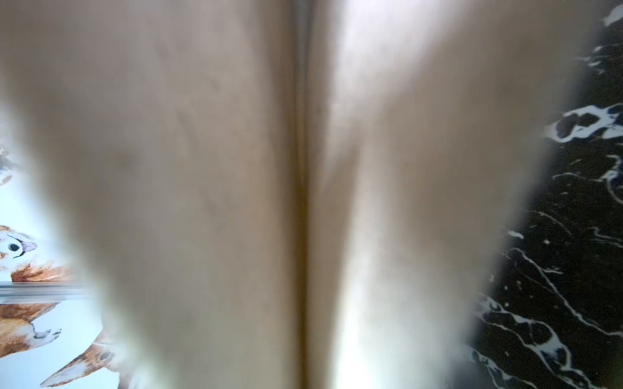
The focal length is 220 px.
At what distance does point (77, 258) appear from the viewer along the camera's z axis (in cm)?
10.0

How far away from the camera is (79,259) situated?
0.10 m

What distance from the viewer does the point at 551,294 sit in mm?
169

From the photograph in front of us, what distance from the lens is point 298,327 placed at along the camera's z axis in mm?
78

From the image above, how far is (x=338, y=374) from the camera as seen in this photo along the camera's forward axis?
0.06 m

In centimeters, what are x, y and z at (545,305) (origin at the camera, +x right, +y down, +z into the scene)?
(19.0, 8.5, 17.2)

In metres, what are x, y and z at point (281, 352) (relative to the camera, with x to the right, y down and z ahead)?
(-0.008, 0.057, 0.081)

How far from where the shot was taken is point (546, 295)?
171 millimetres

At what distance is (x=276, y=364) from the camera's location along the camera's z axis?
0.260 ft

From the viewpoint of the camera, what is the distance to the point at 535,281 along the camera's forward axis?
0.588ft

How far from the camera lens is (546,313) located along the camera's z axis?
0.559 ft
